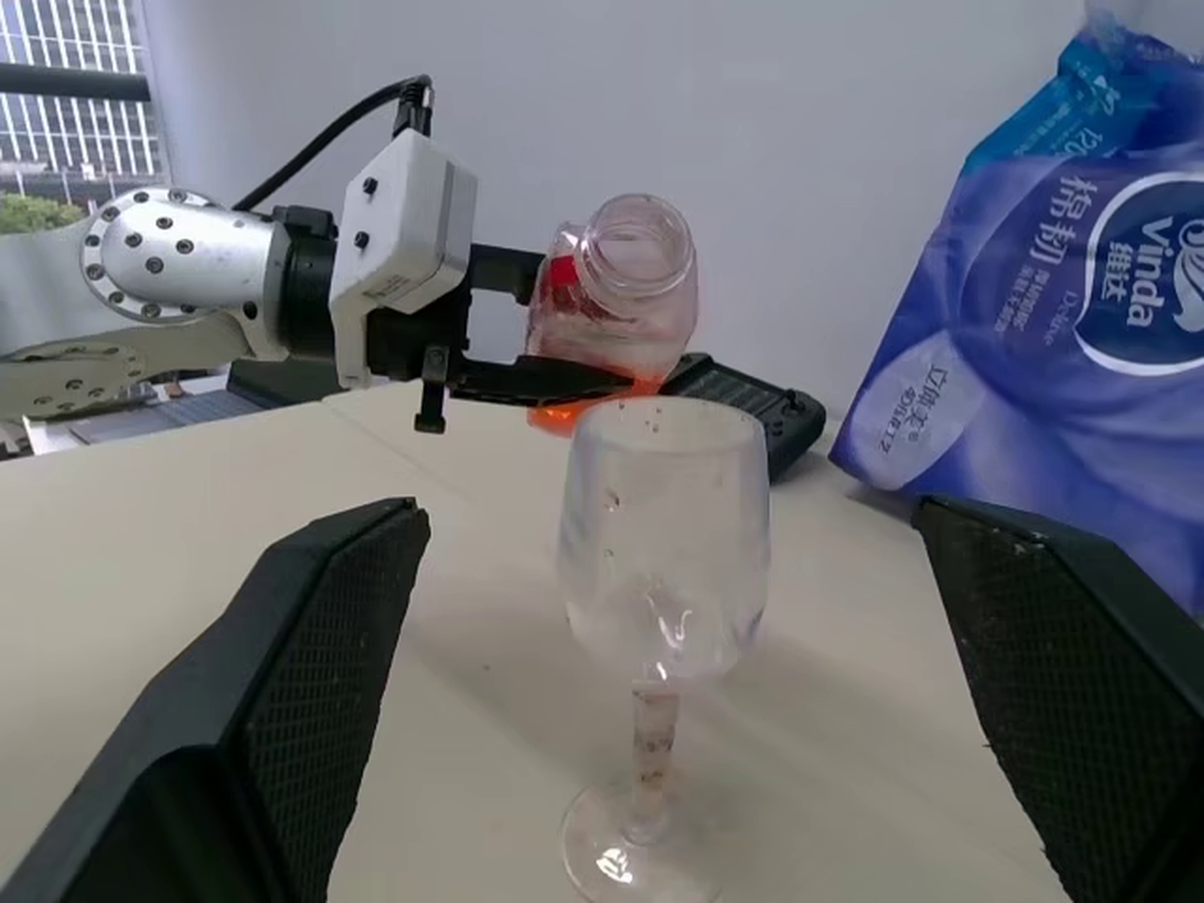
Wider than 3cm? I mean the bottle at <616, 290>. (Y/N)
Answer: Y
